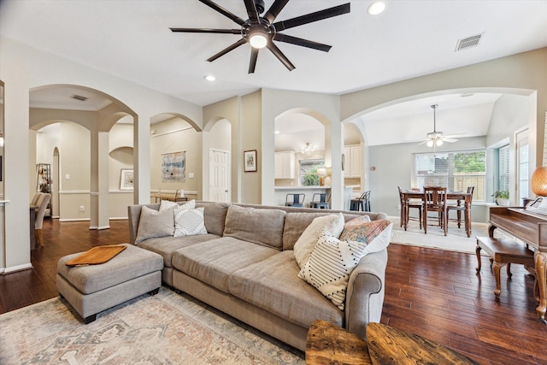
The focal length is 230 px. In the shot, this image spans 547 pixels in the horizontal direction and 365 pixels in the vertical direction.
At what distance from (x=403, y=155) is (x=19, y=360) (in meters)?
8.22

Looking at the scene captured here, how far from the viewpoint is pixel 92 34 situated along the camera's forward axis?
2852 mm

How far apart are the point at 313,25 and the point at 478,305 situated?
131 inches

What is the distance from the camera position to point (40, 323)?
1853 mm

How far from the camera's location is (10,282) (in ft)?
8.57

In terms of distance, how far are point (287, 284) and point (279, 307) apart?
0.50ft

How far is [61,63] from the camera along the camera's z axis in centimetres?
337

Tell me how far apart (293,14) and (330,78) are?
1.78 m

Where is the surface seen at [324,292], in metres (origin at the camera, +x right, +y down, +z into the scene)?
(0.32, 0.70, 1.45)

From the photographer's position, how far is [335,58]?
11.2ft

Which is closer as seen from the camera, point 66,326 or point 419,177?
point 66,326

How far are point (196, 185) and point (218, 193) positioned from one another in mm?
653

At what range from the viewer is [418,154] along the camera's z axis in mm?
6941

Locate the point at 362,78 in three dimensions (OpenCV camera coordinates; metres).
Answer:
(1.58, -1.85, 4.09)

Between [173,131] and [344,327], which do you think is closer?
[344,327]

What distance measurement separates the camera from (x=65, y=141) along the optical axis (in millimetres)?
6426

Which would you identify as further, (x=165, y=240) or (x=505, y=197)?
(x=505, y=197)

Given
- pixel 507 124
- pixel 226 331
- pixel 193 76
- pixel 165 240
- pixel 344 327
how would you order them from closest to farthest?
pixel 344 327, pixel 226 331, pixel 165 240, pixel 193 76, pixel 507 124

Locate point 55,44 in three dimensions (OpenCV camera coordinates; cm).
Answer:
(-289, -183, 304)

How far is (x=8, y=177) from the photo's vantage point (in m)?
2.90

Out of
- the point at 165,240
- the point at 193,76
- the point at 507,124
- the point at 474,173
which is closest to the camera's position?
the point at 165,240

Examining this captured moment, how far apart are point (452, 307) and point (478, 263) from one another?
121 cm

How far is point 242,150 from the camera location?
489cm
